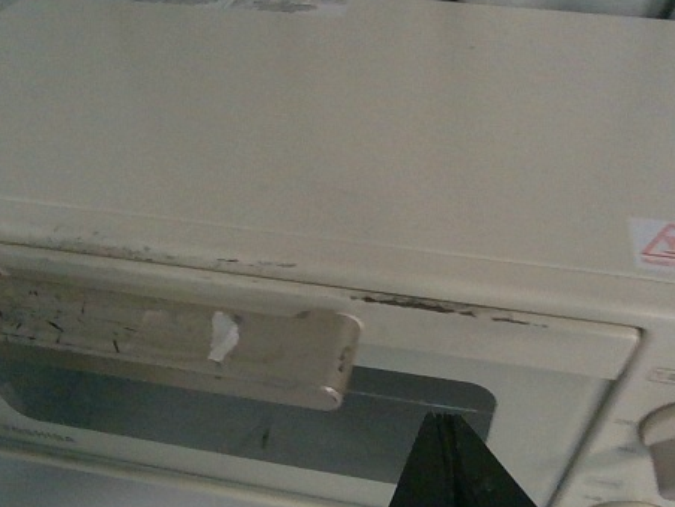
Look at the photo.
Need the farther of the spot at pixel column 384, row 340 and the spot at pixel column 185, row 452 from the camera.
spot at pixel column 185, row 452

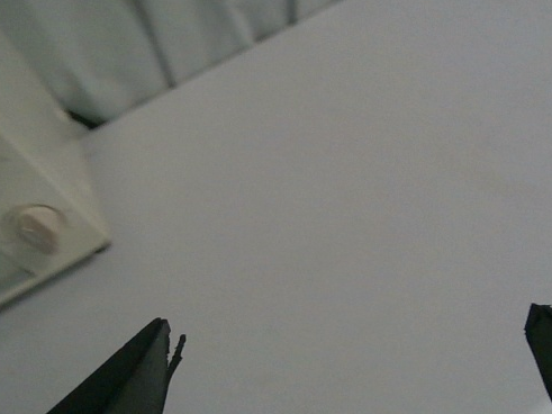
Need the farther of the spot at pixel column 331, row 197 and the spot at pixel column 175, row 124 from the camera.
spot at pixel column 175, row 124

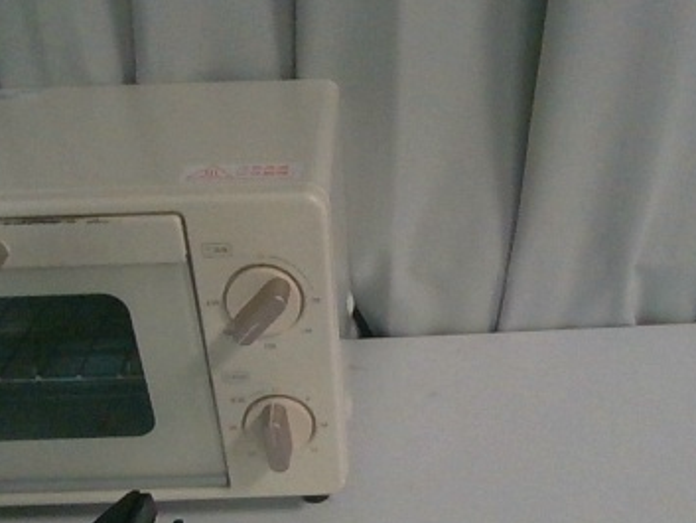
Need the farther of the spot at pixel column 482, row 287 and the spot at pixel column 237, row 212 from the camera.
spot at pixel column 482, row 287

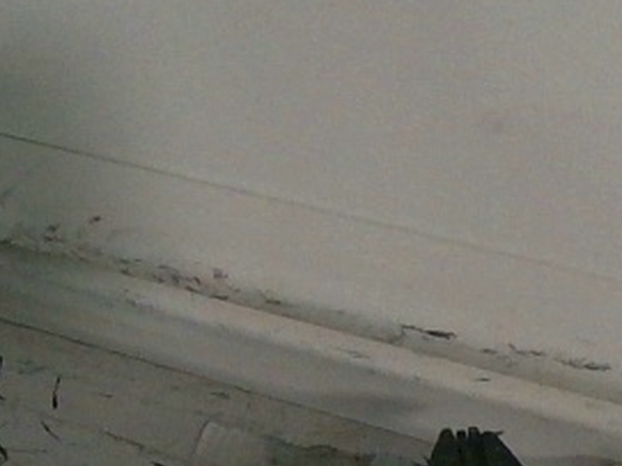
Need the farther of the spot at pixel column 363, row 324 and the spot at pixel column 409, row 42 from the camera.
spot at pixel column 409, row 42

